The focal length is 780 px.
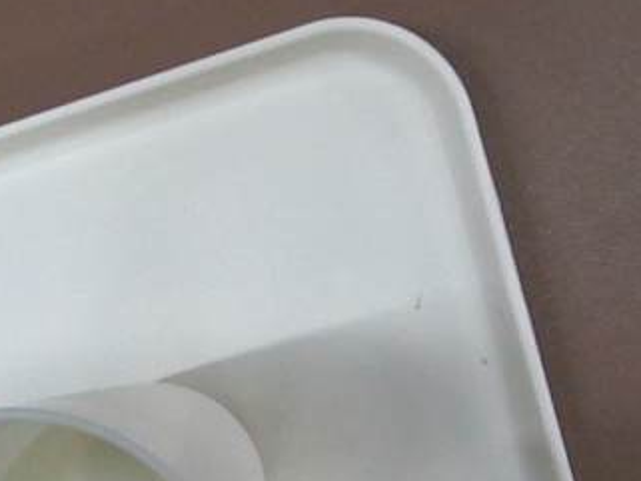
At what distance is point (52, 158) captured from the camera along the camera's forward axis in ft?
0.725

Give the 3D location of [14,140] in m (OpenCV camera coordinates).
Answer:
(-0.087, -0.028, 0.217)

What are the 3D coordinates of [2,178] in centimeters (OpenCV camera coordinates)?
(-9.3, -1.8, 22.3)

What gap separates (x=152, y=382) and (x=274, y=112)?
0.081 metres

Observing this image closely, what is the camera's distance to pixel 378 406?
0.201 metres

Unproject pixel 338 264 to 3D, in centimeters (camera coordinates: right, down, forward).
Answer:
(0.5, 0.6, 20.5)

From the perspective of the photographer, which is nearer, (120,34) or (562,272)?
(562,272)

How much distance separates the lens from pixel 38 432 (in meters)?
0.191

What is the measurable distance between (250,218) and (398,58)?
0.057 m

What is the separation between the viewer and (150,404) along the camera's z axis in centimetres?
17.9

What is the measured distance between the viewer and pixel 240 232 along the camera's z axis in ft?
0.690

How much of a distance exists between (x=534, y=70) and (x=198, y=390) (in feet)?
0.403

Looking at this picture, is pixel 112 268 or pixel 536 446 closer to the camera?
pixel 536 446

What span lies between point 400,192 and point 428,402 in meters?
0.055

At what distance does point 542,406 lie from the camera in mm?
189

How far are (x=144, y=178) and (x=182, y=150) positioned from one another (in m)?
0.013

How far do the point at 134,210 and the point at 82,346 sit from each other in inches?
1.62

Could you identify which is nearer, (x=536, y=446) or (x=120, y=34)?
(x=536, y=446)

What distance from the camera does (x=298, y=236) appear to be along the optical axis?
20.8 cm

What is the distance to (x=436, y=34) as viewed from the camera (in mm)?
208

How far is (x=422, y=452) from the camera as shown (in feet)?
0.652
